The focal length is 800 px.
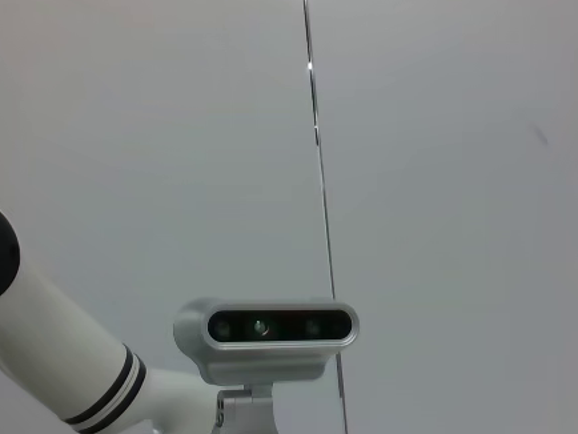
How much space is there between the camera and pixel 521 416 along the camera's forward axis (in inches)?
32.99

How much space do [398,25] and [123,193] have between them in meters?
0.348

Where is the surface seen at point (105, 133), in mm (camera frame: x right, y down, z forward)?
(-189, -86, 841)

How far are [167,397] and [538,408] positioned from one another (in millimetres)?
502

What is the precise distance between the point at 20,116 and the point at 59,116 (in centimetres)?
3.7

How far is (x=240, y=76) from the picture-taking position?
2.840 ft

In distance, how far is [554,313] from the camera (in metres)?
0.856

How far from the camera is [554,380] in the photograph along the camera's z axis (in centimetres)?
84.6

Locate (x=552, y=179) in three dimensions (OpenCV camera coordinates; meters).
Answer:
(0.285, -0.041, 0.876)

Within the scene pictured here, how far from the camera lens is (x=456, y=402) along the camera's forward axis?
83.5cm

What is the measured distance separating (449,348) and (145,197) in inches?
13.93

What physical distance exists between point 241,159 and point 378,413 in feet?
0.990

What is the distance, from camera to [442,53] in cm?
88.8

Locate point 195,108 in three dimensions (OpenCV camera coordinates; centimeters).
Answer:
(-9.9, -11.4, 85.5)

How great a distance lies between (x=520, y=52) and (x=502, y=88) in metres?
0.045

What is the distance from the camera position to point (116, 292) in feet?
2.684

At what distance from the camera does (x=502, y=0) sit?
902mm

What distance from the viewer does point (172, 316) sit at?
32.29 inches
